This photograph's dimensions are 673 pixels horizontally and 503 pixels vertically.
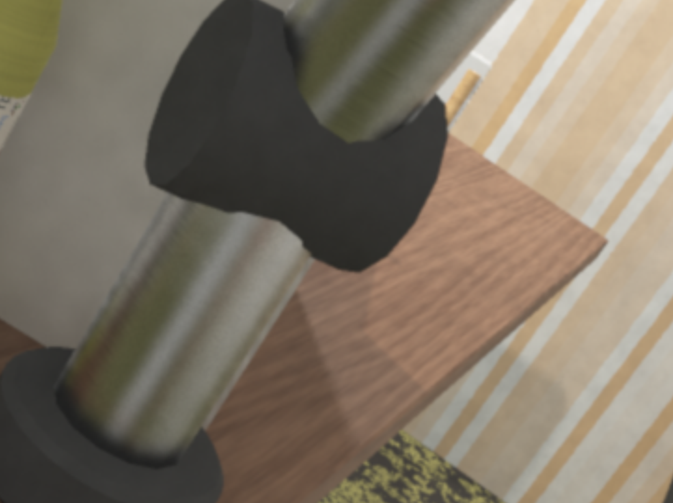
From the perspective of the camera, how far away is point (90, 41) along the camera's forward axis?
1.905 ft

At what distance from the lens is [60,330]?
620 mm

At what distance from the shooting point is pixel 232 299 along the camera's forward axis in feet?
1.588

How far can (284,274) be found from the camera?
19.30 inches

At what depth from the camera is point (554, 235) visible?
4.829 feet

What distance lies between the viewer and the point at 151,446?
506 millimetres

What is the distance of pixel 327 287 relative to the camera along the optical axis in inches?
36.16

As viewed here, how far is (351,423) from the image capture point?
74.6 centimetres
